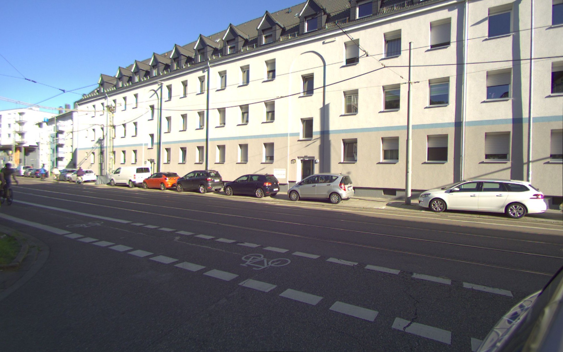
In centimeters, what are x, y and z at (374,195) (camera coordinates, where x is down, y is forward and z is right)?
(139, 1817, 600)

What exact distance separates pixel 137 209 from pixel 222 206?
328 cm

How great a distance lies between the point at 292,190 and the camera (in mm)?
17250

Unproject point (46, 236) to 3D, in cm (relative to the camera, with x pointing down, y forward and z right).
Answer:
(147, 694, -553)

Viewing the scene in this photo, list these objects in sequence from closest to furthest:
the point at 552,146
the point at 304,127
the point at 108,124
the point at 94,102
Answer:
the point at 552,146, the point at 304,127, the point at 108,124, the point at 94,102

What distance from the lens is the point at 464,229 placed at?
8130 millimetres

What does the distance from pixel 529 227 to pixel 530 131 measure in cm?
783

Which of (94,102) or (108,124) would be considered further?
(94,102)

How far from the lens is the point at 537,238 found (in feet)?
23.7

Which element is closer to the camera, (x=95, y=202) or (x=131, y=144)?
(x=95, y=202)

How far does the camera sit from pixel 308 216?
10.2m

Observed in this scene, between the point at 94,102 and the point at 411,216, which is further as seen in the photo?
the point at 94,102

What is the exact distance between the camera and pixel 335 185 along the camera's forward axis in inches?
616

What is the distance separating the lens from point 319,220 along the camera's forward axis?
9203 mm

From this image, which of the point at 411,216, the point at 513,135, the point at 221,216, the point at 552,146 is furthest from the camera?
the point at 513,135

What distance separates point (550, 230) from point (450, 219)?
2.52 metres

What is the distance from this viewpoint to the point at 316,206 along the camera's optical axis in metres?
13.4

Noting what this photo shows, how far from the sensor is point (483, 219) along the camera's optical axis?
10.4 meters

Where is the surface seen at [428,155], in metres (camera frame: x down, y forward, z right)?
(-0.93, 16.63, 8.64)

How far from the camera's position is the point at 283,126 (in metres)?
21.7

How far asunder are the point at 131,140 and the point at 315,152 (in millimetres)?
23682

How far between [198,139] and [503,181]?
73.7 ft

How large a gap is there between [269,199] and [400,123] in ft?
29.2
